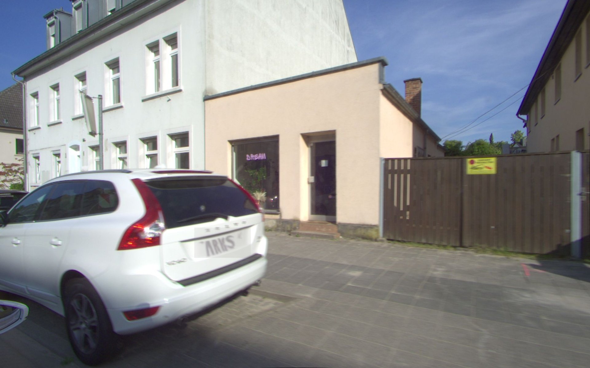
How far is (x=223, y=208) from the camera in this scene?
9.59 ft

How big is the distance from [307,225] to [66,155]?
1396 cm

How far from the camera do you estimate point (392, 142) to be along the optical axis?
754 cm

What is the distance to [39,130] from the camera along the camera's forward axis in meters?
16.6

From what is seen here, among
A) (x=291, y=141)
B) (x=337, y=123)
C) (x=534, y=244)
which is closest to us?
(x=534, y=244)

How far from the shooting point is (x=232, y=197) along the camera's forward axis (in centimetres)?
315

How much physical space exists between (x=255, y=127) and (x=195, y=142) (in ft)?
8.24

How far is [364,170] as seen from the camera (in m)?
6.77

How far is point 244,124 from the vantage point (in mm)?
8649

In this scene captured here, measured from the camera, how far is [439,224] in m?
6.00

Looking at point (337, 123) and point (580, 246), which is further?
point (337, 123)

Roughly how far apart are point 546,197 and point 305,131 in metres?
4.93

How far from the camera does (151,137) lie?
1121 cm

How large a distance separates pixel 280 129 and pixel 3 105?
34.3 m

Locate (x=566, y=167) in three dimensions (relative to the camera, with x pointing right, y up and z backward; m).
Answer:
(4.50, 0.35, -5.02)

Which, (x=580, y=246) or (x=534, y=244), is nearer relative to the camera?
(x=580, y=246)

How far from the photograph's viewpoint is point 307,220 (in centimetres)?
799

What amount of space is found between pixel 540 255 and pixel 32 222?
24.4 feet

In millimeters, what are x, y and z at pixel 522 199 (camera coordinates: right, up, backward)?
(4000, -167, -5323)

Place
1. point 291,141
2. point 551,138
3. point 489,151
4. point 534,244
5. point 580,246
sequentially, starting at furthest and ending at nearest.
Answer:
point 489,151, point 551,138, point 291,141, point 534,244, point 580,246

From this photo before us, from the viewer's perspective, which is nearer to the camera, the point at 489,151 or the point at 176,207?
the point at 176,207

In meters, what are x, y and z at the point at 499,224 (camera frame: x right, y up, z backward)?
(3.68, -0.59, -5.44)

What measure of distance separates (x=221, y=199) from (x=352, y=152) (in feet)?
14.9
